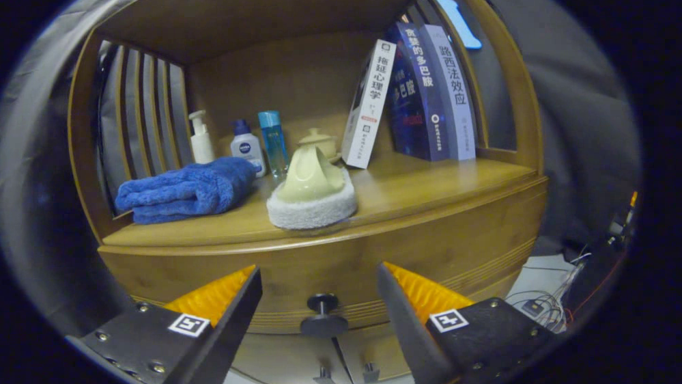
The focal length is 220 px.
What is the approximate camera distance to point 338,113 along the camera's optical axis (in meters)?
0.494

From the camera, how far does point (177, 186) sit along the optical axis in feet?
0.658

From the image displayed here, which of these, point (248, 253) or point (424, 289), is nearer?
point (424, 289)

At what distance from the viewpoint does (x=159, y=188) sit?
201 mm

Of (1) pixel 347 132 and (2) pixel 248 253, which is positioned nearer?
(2) pixel 248 253

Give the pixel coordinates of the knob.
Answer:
(323, 316)

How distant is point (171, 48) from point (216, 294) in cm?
55.0

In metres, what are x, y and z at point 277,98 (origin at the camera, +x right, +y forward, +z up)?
(-0.145, 0.467, 0.251)

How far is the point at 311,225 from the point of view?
6.44 inches

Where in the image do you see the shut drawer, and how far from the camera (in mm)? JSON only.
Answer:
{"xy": [315, 264], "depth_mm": 160}

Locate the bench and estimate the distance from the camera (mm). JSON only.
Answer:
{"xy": [424, 186], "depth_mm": 218}

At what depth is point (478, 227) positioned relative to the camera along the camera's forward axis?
17.1cm

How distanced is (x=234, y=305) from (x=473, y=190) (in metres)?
0.208

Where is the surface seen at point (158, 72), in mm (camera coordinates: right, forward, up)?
(-382, 285, 292)

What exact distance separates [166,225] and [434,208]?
0.931 feet

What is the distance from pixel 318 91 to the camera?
474 millimetres

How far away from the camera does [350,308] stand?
17.4 centimetres

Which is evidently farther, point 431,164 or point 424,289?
point 431,164

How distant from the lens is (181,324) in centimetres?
5.5

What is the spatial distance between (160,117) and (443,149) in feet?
1.726
